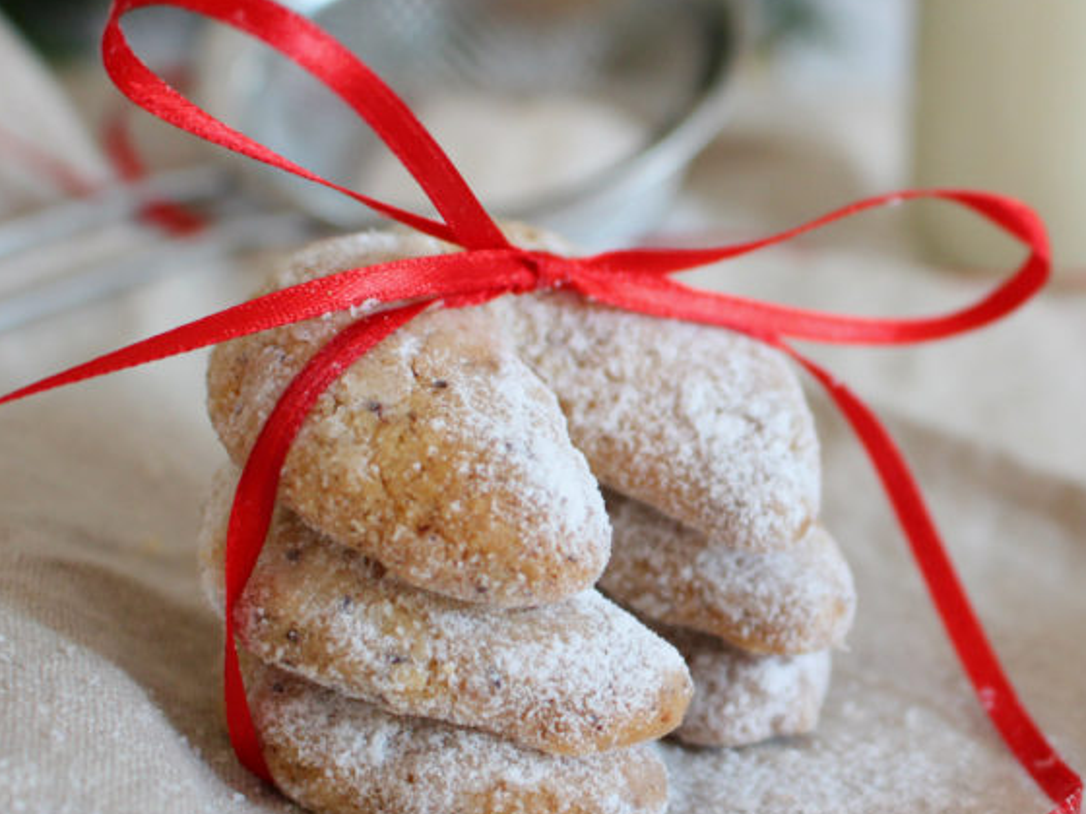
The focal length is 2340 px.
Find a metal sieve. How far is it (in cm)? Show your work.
Position in the image: (501, 35)
Edges: (198, 55), (745, 24)
Apparent span = sqrt((745 - 198)^2 + (55 - 24)^2) = 548 px
Physical span: about 8.2 cm
Depth = focal length * physical span / apparent span = 2340 * 8.2 / 548 = 35.0 cm
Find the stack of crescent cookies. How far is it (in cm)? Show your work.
Position in the image: (511, 561)
Edges: (208, 566), (842, 561)
Apparent span = sqrt((842 - 208)^2 + (566 - 561)^2) = 634 px
Physical span: about 5.0 cm
Depth = focal length * physical span / apparent span = 2340 * 5.0 / 634 = 18.5 cm
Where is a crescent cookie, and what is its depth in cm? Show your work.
Position in the image: (450, 646)
Edges: (206, 576), (679, 712)
Apparent span = sqrt((679 - 206)^2 + (712 - 576)^2) = 492 px
Physical span: about 3.8 cm
Depth = focal length * physical span / apparent span = 2340 * 3.8 / 492 = 18.1 cm
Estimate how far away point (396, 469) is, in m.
0.178
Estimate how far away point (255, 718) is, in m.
0.188
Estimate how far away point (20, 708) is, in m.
0.183
